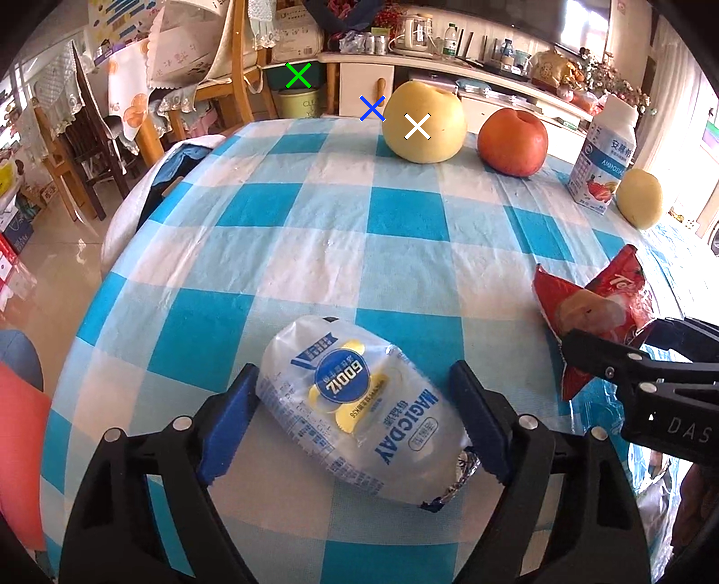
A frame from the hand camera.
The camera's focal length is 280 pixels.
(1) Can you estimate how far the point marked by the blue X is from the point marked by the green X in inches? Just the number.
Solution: 16.3
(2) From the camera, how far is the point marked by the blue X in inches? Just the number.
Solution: 42.2
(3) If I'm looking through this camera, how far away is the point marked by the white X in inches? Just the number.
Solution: 7.5
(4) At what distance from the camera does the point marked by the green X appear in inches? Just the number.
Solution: 40.0
